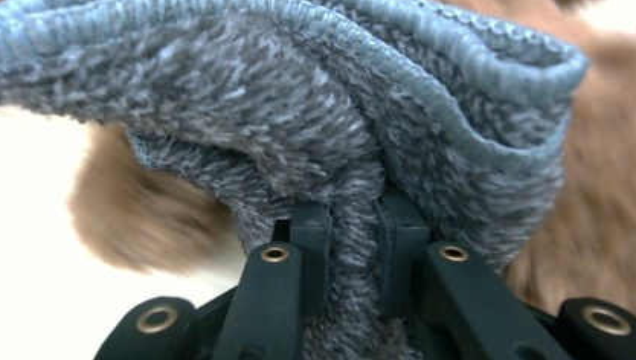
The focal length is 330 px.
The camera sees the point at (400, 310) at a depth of 8.1 centimetres.
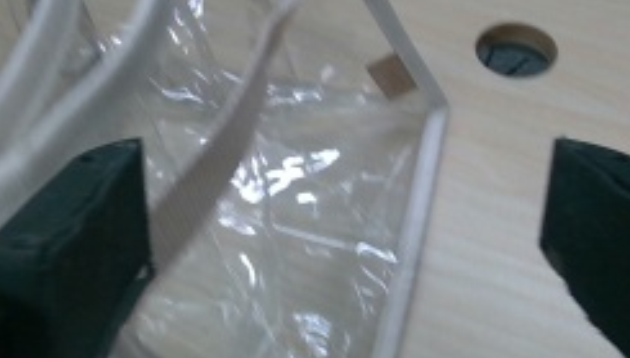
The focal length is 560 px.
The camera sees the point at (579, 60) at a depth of 34.4 centimetres.
